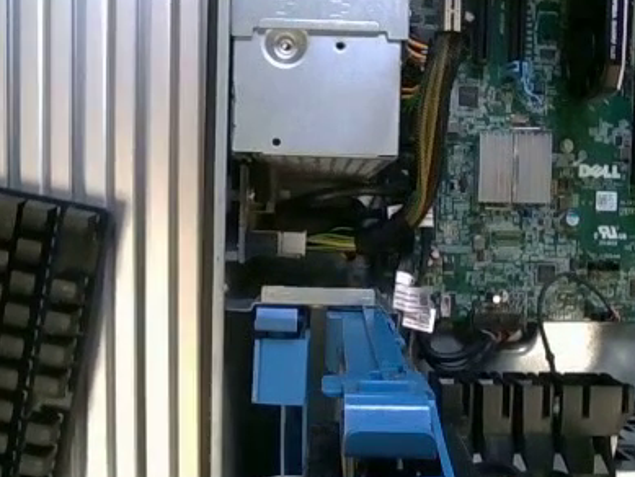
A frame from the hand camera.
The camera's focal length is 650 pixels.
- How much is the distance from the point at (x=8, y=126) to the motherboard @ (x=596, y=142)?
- 36.8 cm
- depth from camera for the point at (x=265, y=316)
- 24.9 cm
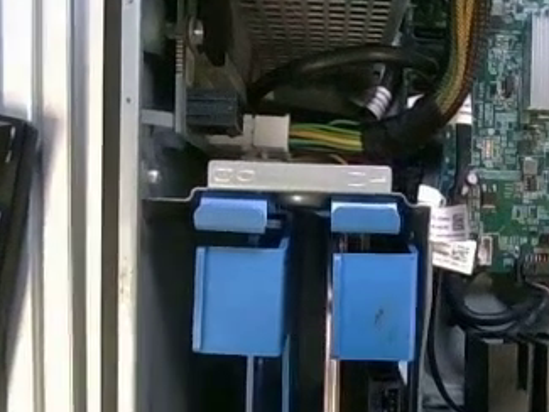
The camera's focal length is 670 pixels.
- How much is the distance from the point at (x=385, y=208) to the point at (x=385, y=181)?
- 0.9 cm
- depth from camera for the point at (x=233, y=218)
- 15.8 cm
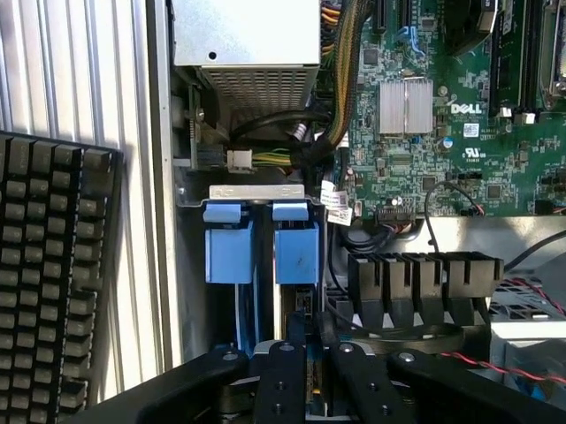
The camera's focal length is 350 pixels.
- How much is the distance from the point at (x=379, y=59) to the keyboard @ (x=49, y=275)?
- 33.3 cm
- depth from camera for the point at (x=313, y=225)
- 16.9 cm
